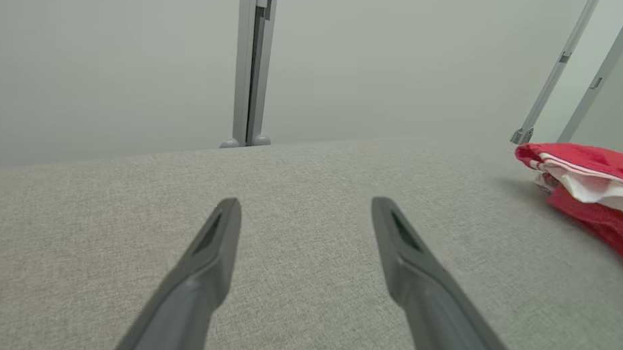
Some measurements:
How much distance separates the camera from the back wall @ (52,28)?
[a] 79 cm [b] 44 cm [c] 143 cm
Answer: [b]
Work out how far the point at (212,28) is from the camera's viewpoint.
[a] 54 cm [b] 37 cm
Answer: [a]
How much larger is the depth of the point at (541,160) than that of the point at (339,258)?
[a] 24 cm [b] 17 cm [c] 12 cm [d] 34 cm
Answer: [c]
